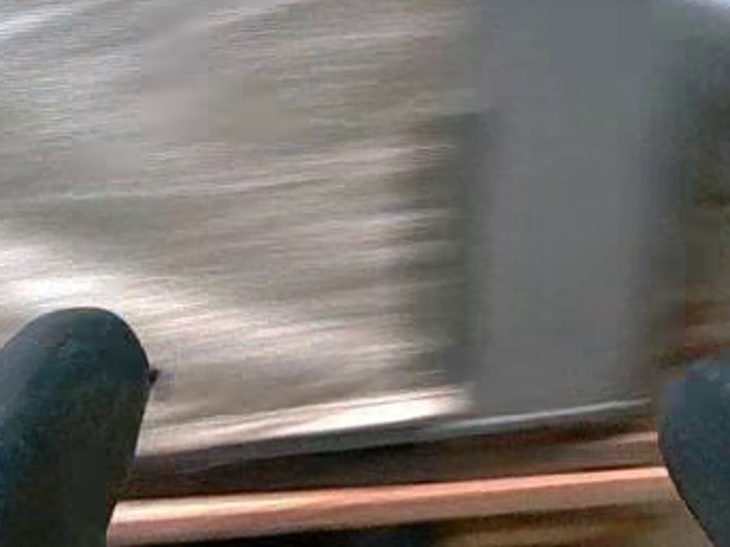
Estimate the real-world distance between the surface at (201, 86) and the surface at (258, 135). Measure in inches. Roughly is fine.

1

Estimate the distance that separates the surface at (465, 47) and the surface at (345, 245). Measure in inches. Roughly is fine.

3

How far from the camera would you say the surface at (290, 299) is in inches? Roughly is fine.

14

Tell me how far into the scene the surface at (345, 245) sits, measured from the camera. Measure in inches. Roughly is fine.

13

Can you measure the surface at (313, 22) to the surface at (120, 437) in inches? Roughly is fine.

9

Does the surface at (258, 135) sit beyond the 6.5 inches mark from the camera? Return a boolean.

true

